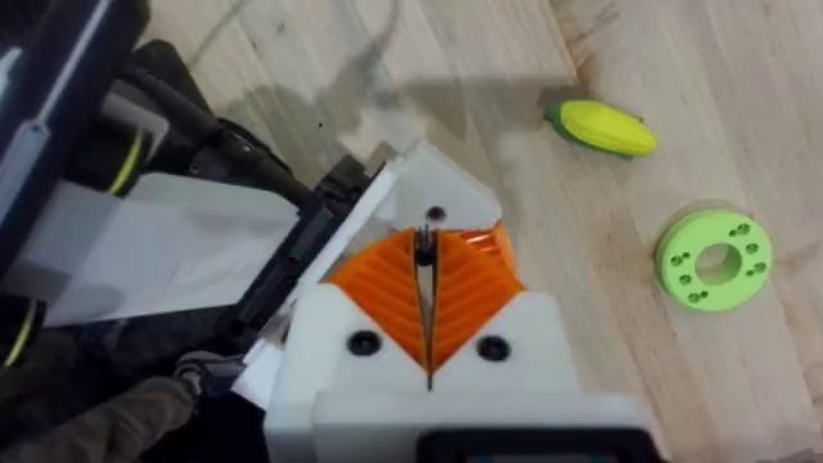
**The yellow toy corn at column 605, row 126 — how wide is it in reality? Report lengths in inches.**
~1.4 inches

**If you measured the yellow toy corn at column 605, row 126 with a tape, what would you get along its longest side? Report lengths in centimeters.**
~9.2 centimeters

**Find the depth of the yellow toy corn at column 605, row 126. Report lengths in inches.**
~14.3 inches

